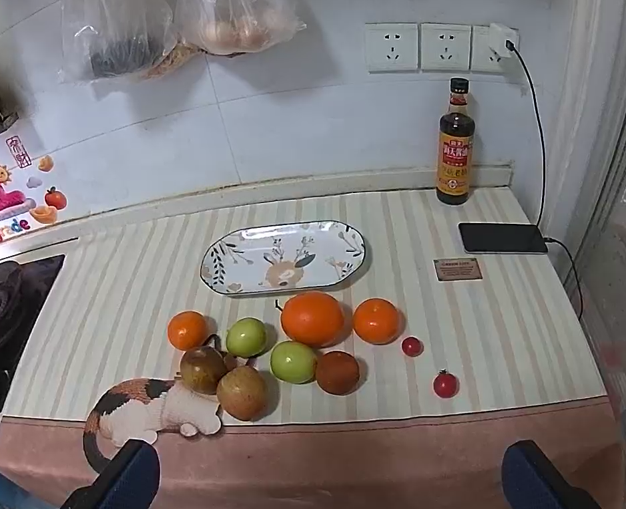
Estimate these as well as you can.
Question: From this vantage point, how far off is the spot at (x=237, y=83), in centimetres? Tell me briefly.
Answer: In camera coordinates, the spot at (x=237, y=83) has a depth of 66.6 centimetres.

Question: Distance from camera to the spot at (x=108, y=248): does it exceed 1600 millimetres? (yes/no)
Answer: no

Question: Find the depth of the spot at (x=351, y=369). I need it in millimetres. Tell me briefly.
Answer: The estimated depth of the spot at (x=351, y=369) from the camera is 491 millimetres.

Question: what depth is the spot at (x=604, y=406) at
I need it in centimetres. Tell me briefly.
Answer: From the viewpoint of this photo, the spot at (x=604, y=406) is 42.6 centimetres away.

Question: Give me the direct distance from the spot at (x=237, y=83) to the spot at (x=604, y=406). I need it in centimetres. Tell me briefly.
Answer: The spot at (x=237, y=83) and the spot at (x=604, y=406) are 75.6 centimetres apart.

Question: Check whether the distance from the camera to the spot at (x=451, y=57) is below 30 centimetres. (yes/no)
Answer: no

